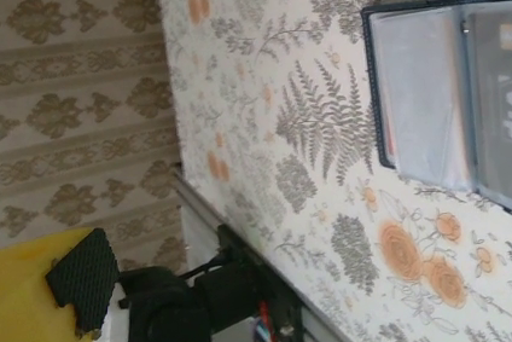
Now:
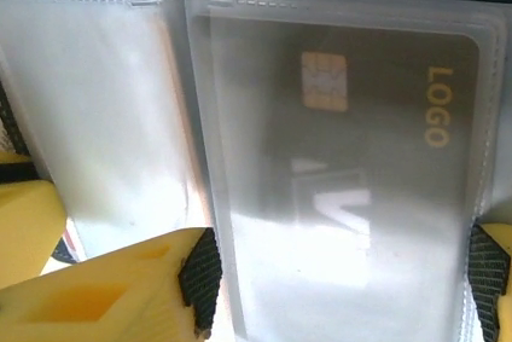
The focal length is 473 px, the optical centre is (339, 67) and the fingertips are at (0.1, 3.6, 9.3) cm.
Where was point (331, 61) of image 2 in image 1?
[509, 27]
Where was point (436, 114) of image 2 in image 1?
out of view
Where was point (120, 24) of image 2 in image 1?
[431, 22]
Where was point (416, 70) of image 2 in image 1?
out of view
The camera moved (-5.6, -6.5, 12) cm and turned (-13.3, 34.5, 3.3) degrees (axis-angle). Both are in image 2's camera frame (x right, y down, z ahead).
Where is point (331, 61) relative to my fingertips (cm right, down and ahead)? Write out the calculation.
Match in image 1: (509, 27)
Lens distortion: small
Corrected for the turn = (509, 27) rotated by (13.3, -34.5, -3.3) degrees = (208, -90)
Disparity in y = -90 − 61 = -151 px
Pixels from centre = -90 − 67 = -157 px
Depth = (focal length × move down − pixels from centre × move ahead) ÷ disparity = (473 × (-6.5) − (-157) × 12) ÷ (-151) = (-3074.5 − (-1884)) ÷ (-151) = -1190.5 ÷ (-151) = 7.9 cm
Right of the camera = (x − centre x) × depth ÷ focal length = (331 − 339) × 7.9 ÷ 473 = -0.1 cm
Down from the camera = (y − centre y) × depth ÷ focal length = (61 − 67) × 7.9 ÷ 473 = -0.1 cm
Offset = (right, down, depth) − fingertips = (-0.1, -0.1, 7.9) − (0.1, 3.6, 9.3) = (-0.2, -3.7, -1.4) cm
Between the fingers? no
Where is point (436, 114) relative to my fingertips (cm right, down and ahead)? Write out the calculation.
Match in image 1: out of view, so can't triangulate
Depth ≈ 8.5 cm
Right of the camera = (x − centre x) × depth ÷ focal length = (436 − 339) × 8.5 ÷ 473 = 1.7 cm
Down from the camera = (y − centre y) × depth ÷ focal length = (114 − 67) × 8.5 ÷ 473 = 0.8 cm
Offset = (right, down, depth) − fingertips = (1.7, 0.8, 8.5) − (0.1, 3.6, 9.3) = (1.6, -2.8, -0.8) cm
Between the fingers? no
